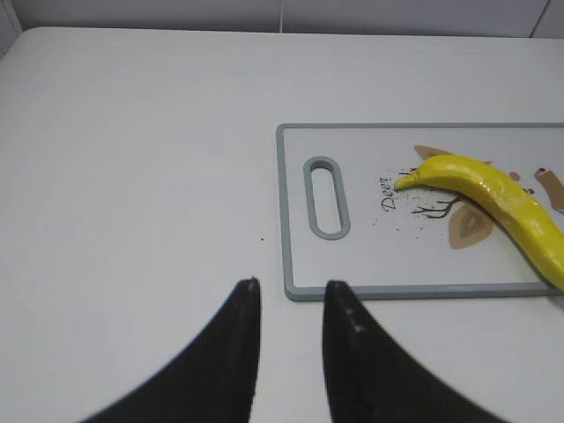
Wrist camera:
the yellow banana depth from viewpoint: 15.7 inches
